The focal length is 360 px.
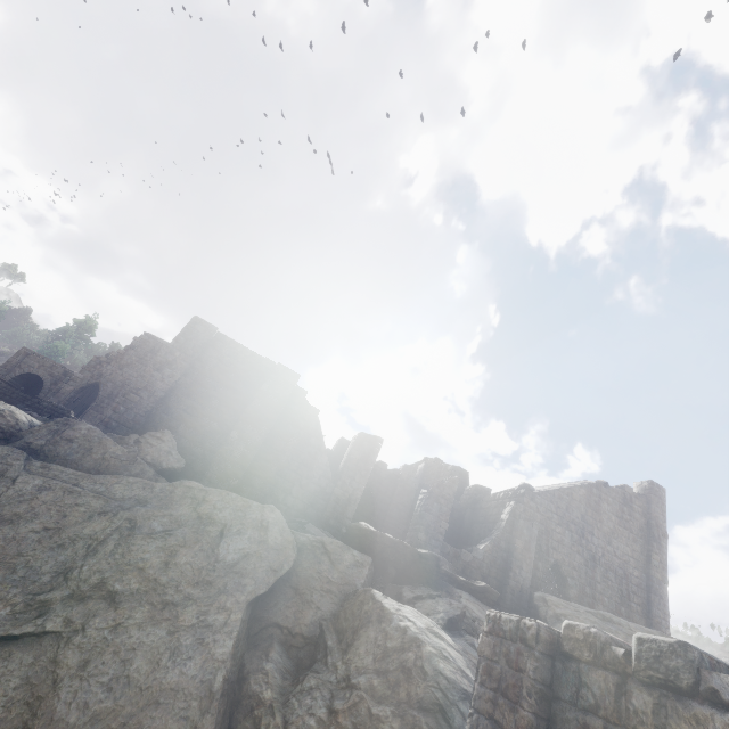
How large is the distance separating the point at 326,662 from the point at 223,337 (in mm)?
14209

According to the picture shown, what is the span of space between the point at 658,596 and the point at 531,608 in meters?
10.3

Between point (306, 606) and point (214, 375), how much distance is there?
10976 millimetres

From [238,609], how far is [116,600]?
283 cm

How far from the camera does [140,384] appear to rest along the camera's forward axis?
16.0 meters

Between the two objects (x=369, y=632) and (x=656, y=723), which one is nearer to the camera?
(x=656, y=723)

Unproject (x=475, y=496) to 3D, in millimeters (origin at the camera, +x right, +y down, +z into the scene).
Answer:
(7608, 9012, 24969)

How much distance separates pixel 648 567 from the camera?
2172 centimetres

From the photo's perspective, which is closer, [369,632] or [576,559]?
[369,632]

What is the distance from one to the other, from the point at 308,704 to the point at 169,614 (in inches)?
149

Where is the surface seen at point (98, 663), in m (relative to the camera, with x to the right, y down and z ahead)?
(-5.61, 6.31, 7.69)

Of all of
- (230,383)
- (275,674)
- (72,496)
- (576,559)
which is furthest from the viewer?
(576,559)

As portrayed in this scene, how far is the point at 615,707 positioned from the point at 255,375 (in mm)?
16643

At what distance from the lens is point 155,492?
37.1ft

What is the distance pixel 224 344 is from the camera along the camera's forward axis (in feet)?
59.9

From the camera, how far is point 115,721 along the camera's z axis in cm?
712

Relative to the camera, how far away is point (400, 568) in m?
14.0

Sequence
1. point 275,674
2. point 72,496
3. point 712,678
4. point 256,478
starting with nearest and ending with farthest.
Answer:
1. point 712,678
2. point 275,674
3. point 72,496
4. point 256,478

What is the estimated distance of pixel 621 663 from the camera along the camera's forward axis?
4230mm

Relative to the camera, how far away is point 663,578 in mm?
21578

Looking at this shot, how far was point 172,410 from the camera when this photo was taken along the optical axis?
16.2 meters

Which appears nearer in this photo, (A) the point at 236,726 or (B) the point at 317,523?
(A) the point at 236,726

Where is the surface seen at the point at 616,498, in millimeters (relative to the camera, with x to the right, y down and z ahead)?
(16018, 8497, 23141)
